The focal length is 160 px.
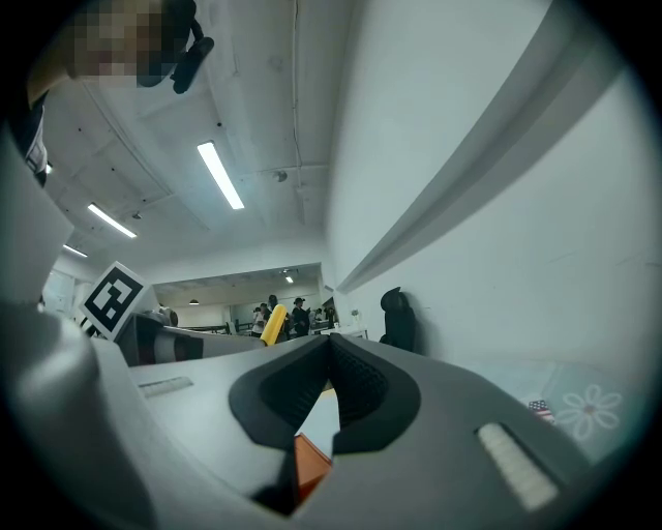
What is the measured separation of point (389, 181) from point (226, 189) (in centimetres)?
213.6

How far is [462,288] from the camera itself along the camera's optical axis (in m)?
0.598

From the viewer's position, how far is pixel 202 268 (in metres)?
3.108

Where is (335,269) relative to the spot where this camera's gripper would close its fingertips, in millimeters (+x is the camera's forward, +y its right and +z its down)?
(2729, 82, 92)

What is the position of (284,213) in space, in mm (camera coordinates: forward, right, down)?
(3317, -1036, -1067)

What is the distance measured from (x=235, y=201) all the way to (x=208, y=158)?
80.6 centimetres

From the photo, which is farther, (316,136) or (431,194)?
(316,136)

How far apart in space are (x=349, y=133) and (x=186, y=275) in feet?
14.466

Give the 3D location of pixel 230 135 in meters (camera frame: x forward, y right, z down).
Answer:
(1.460, -1.297, -1.622)

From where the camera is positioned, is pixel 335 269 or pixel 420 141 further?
pixel 335 269

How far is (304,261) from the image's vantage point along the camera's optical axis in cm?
336.6

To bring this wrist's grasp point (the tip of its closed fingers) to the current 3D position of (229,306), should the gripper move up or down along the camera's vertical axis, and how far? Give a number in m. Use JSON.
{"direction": "down", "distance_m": 1.512}

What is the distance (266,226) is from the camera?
355.5cm

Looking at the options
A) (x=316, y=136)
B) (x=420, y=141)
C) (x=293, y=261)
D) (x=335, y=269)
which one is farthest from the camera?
(x=293, y=261)

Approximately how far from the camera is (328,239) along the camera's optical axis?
3.146m

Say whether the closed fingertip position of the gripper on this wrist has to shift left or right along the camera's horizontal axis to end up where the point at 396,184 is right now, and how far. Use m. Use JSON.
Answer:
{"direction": "right", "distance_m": 0.353}

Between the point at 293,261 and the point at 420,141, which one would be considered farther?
the point at 293,261

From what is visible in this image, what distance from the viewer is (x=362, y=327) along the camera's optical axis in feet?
6.996

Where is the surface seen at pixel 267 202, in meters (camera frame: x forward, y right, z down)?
(2.861, -1.271, -1.176)

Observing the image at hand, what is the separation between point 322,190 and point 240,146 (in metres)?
1.496

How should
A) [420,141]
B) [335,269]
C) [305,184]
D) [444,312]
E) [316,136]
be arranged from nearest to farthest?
[420,141] → [444,312] → [316,136] → [305,184] → [335,269]

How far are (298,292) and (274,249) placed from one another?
2.387 metres

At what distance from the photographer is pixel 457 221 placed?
58.7 cm

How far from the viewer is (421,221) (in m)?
0.818

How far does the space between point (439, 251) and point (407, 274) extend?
349 millimetres

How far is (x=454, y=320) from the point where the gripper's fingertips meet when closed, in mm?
868

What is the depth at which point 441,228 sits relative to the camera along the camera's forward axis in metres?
0.692
